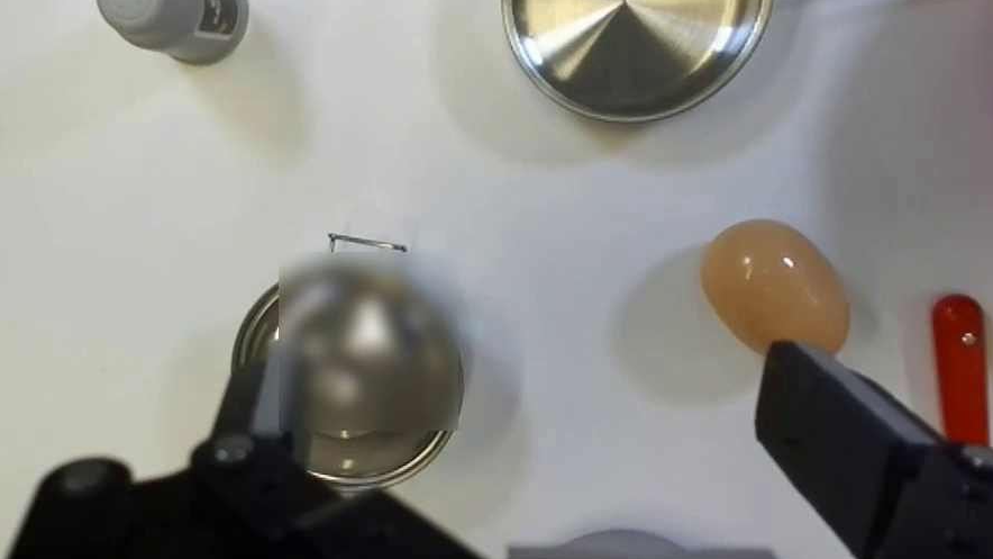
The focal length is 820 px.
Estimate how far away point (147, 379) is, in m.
0.407
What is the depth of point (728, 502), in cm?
35.9
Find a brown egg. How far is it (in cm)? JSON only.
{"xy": [773, 288], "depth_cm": 30.7}
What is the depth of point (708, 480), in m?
0.359
